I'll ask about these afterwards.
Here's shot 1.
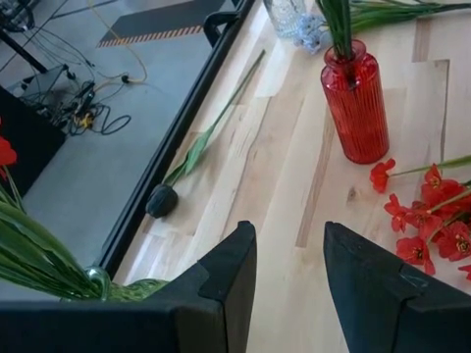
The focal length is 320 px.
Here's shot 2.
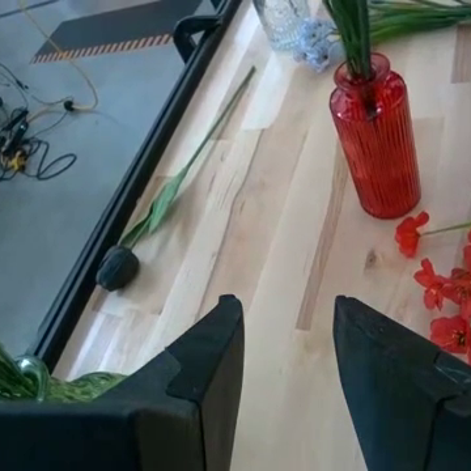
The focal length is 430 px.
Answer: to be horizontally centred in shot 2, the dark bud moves right.
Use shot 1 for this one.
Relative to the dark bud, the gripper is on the right.
